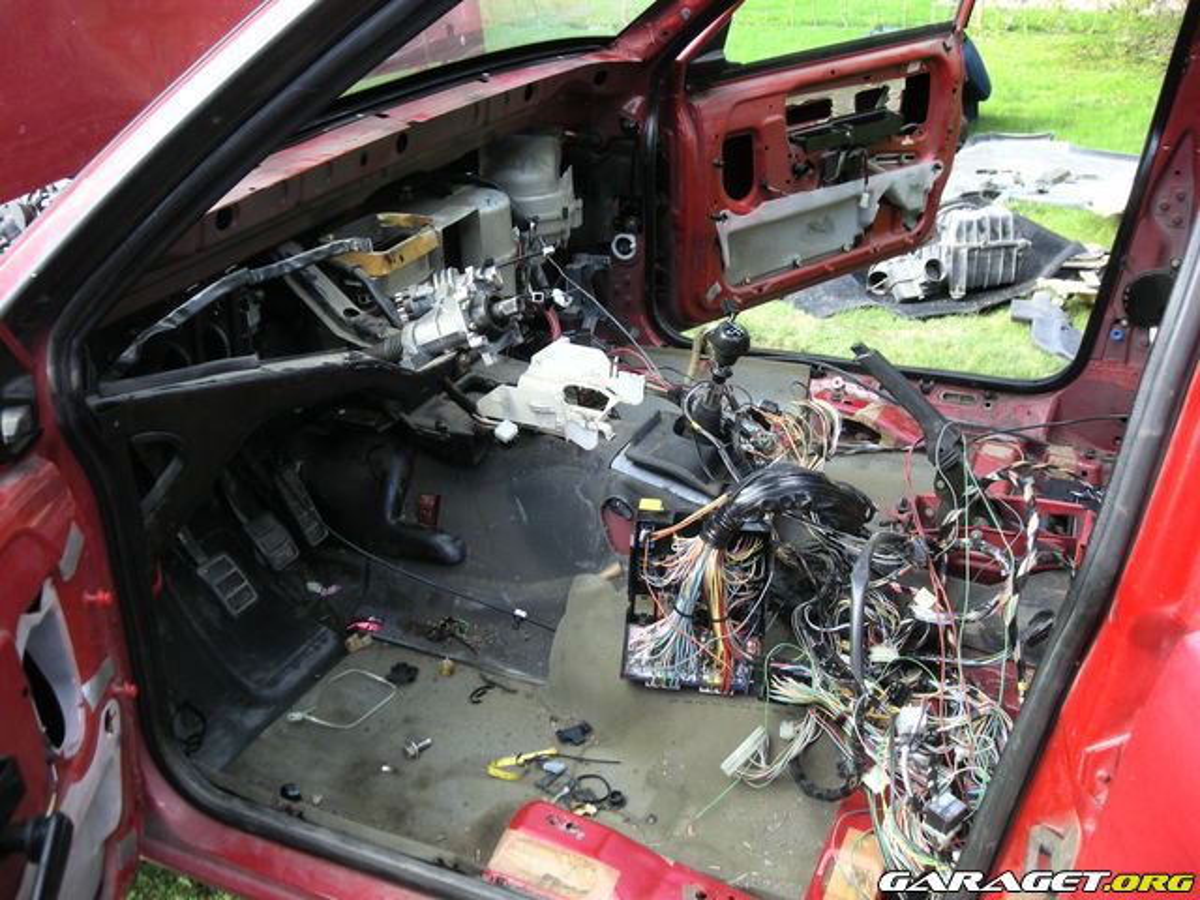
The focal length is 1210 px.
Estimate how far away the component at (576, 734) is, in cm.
146.3
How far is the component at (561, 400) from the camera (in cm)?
166.0
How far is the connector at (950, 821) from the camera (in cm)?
118.0
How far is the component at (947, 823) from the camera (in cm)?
118.0
